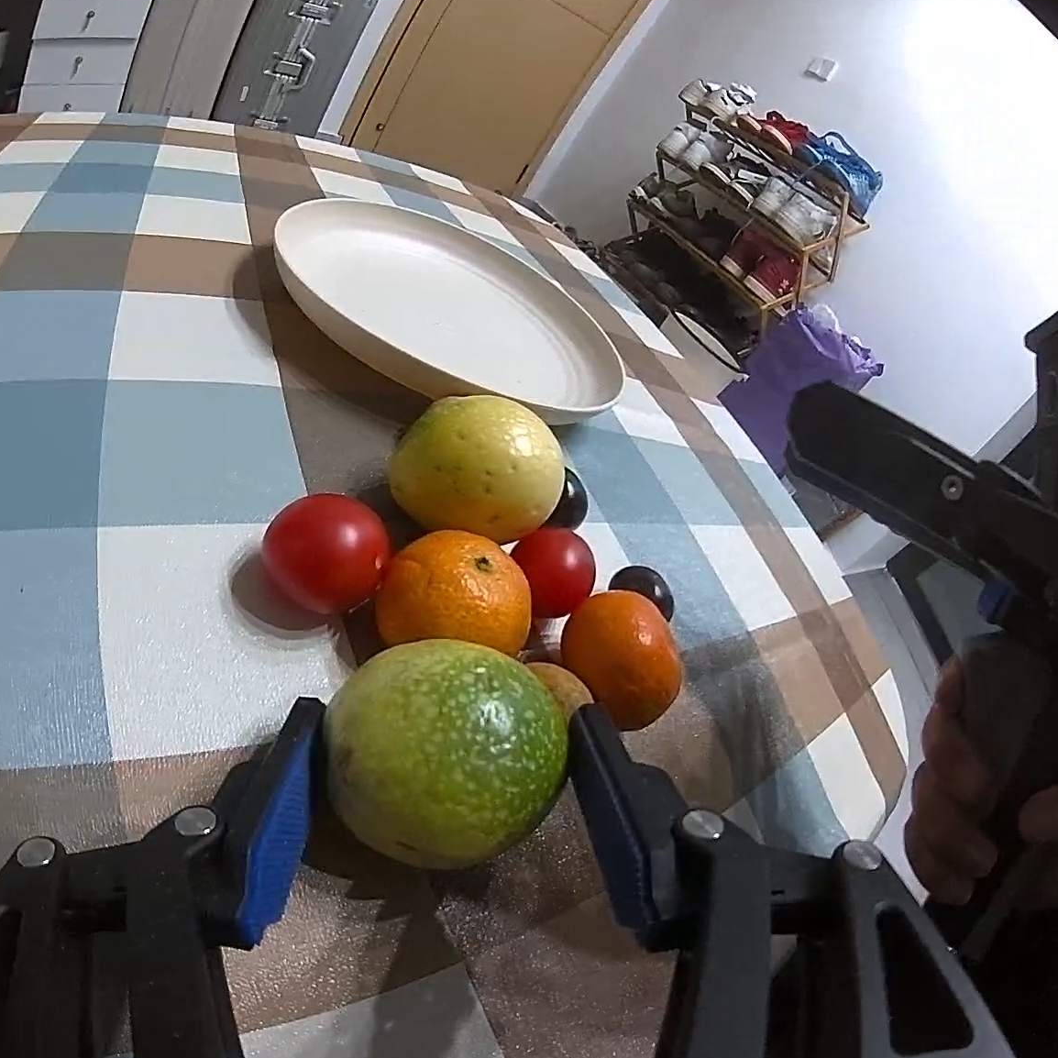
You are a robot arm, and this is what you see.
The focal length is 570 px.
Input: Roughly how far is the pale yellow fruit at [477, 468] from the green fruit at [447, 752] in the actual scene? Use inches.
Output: 4 inches
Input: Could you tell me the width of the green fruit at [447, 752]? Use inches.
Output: 2 inches
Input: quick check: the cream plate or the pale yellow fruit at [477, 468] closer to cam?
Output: the pale yellow fruit
